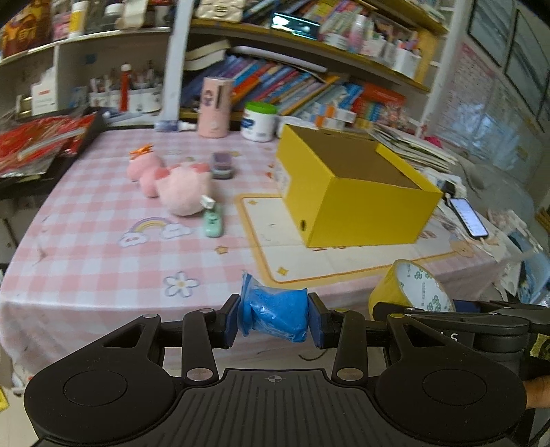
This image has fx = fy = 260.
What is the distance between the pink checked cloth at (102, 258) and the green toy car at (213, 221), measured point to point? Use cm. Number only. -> 16.3
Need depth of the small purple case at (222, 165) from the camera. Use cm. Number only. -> 45.6
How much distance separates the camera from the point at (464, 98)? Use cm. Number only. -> 114.5
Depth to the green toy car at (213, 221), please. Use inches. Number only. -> 14.0
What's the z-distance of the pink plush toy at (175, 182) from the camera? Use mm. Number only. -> 325
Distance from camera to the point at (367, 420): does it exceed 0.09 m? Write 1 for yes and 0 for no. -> 0
